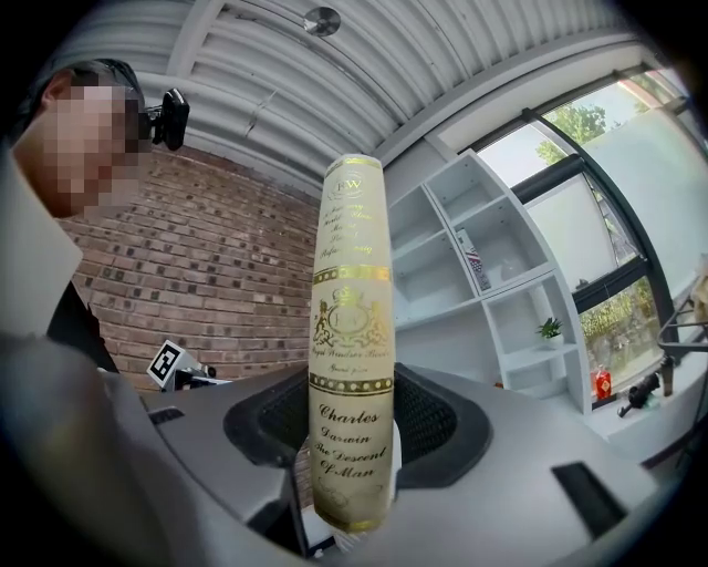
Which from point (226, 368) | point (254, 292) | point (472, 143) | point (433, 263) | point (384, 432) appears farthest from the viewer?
point (472, 143)

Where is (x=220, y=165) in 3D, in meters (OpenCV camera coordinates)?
(-0.957, -0.833, 0.853)

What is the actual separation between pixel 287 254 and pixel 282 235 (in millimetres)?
146

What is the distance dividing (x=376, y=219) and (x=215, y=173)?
1.38 metres

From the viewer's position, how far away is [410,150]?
1.27m

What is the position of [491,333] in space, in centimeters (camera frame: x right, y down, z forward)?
(47.6, 17.9, 47.3)

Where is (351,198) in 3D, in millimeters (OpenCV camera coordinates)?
(-2, -54, 101)

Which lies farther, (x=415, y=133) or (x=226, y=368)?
(x=415, y=133)

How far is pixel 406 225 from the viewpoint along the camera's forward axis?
3.452 feet

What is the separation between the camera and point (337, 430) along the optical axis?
64mm

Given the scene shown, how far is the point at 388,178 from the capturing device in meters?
1.41

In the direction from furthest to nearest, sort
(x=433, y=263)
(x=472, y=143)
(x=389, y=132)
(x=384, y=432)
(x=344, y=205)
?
1. (x=389, y=132)
2. (x=472, y=143)
3. (x=433, y=263)
4. (x=344, y=205)
5. (x=384, y=432)

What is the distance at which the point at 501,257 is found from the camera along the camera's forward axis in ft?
2.14

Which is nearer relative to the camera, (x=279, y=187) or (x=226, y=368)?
(x=226, y=368)

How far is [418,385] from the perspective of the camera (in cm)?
6.5

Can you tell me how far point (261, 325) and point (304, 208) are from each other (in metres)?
0.99

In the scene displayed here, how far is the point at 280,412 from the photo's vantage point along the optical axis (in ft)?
0.18

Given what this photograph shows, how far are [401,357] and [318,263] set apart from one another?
111.5 cm

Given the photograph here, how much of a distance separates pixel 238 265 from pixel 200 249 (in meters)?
0.21

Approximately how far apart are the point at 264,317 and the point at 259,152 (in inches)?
46.71

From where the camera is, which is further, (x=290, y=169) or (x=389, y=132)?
(x=389, y=132)

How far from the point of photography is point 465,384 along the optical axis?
57 millimetres

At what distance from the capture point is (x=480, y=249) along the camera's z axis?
72.8 cm
